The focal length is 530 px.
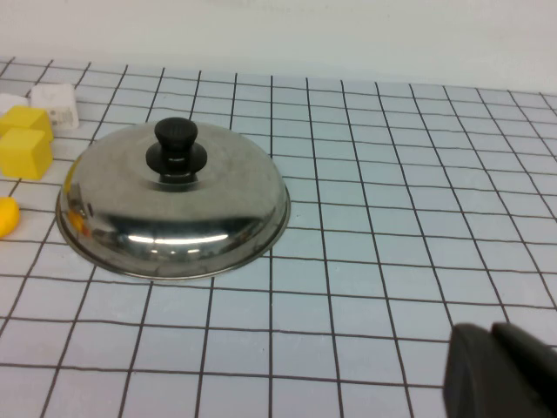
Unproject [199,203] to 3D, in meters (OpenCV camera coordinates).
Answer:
(-0.065, -0.015, 0.448)

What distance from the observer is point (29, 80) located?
65.0cm

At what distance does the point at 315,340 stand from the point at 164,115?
0.35 metres

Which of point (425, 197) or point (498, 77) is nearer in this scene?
point (425, 197)

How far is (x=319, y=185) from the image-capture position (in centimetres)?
56.6

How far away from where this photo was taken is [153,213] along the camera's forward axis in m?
0.43

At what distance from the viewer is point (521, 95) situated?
0.79 meters

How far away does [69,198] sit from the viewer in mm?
454

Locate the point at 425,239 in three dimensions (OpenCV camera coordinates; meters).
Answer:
(0.146, 0.019, 0.522)

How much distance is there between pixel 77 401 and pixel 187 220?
0.510 feet

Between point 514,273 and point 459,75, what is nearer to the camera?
point 514,273

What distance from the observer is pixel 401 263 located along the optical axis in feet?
1.61

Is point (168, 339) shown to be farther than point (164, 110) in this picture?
No

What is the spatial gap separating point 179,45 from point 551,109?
0.54 metres

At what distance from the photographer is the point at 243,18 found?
0.69m

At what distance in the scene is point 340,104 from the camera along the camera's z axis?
705 mm

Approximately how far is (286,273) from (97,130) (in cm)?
28.3

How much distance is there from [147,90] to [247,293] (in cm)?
34.8

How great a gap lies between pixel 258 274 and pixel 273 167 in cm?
12.4

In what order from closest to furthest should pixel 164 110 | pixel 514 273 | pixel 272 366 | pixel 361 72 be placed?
pixel 272 366
pixel 514 273
pixel 164 110
pixel 361 72

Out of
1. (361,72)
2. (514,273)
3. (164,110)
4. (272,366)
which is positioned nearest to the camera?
(272,366)

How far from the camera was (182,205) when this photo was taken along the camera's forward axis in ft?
1.45

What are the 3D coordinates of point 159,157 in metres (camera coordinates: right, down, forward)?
(-0.104, -0.056, 0.469)
